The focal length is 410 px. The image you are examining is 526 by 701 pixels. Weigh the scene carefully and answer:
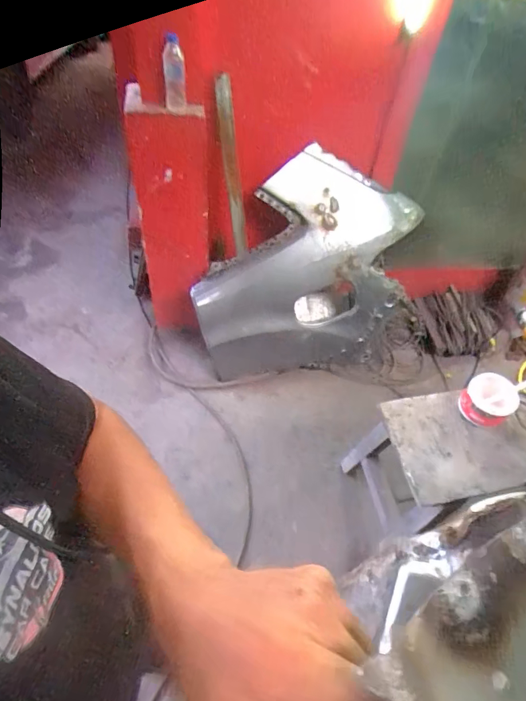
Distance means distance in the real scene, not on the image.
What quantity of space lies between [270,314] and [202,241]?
38.2cm

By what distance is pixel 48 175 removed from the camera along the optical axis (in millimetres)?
2370

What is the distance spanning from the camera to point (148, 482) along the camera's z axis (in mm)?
338

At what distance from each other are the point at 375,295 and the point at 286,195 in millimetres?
544

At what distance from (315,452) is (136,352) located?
91.2 cm

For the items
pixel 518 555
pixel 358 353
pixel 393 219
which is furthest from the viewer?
pixel 358 353

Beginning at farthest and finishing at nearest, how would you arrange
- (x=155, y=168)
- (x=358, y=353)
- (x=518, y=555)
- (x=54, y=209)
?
(x=54, y=209)
(x=358, y=353)
(x=155, y=168)
(x=518, y=555)

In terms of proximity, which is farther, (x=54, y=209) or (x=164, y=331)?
(x=54, y=209)

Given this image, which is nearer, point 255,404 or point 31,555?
point 31,555

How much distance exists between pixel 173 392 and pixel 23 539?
4.905 feet

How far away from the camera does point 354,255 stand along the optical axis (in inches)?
58.62

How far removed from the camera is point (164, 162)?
4.398 feet

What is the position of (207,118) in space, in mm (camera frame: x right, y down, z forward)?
(-159, -666, 1180)

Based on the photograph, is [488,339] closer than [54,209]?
Yes

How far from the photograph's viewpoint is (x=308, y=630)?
0.601 feet

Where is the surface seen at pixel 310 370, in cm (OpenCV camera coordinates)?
(19.8, 8.4, 170.3)

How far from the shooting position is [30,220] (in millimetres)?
2381

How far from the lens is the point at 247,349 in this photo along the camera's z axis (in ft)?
5.532

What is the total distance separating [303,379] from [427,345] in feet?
2.036

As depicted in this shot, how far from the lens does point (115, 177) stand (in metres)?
2.357

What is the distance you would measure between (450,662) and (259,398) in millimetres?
1475

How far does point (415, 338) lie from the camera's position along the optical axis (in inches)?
73.05

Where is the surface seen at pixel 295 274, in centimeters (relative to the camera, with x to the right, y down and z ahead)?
(12.4, -29.1, 157.9)
